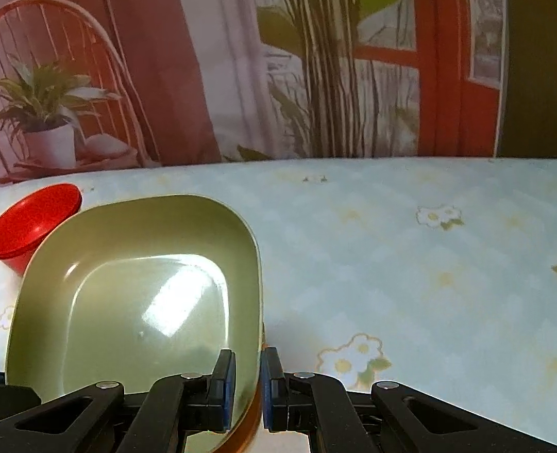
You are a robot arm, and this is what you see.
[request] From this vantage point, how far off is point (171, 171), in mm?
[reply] 502 millimeters.
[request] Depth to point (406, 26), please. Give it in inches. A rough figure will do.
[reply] Depth: 15 inches.
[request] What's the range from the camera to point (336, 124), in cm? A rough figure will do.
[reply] Close to 50 centimeters.
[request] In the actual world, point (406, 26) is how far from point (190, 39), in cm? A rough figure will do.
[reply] Just about 28 centimeters.
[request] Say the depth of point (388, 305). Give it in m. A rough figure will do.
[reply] About 0.27 meters from the camera.
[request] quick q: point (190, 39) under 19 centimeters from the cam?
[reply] No
